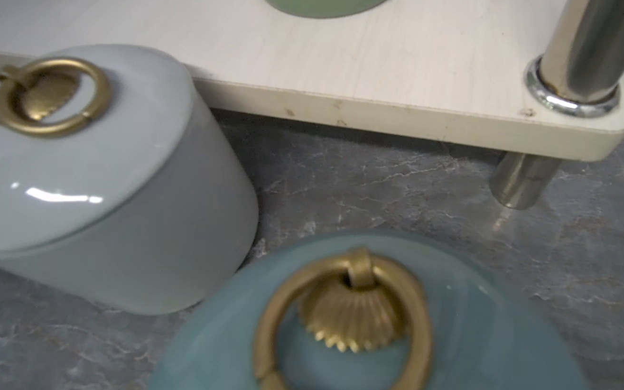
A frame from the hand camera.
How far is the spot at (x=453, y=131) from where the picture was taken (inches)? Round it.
4 in
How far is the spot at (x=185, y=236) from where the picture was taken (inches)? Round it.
5 in
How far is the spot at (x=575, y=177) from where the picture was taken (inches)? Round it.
6 in
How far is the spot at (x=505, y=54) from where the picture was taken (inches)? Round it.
4 in
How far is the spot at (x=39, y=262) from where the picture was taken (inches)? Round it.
4 in
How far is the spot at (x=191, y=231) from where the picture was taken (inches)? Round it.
5 in
